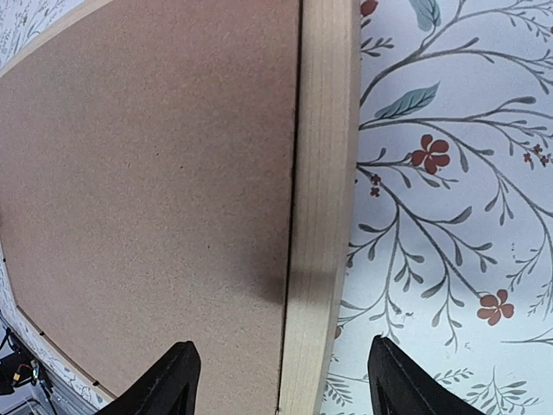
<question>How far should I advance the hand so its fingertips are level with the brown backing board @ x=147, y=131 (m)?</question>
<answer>0.078</answer>
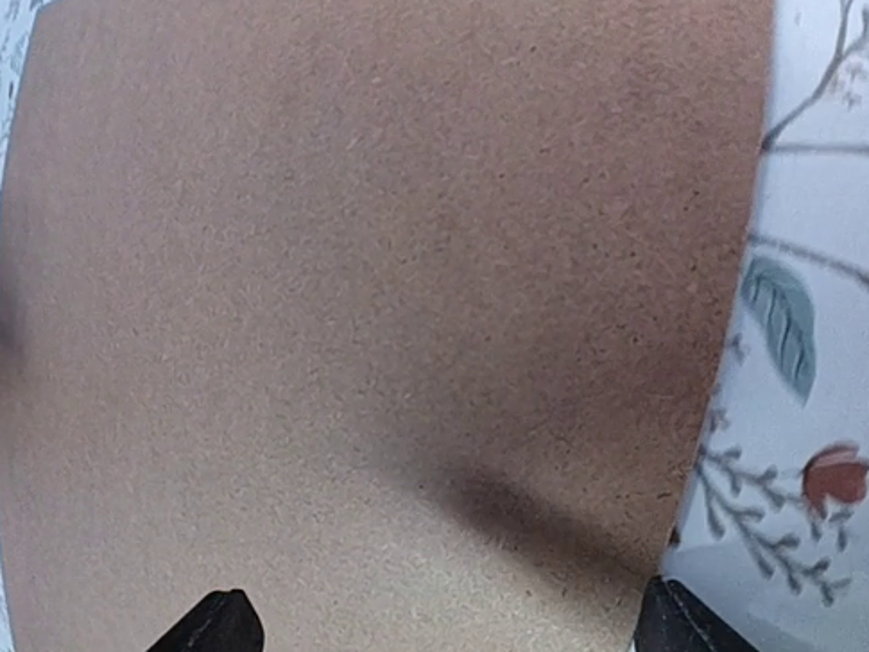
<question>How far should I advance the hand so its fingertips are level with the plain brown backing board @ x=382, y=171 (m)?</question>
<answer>0.061</answer>
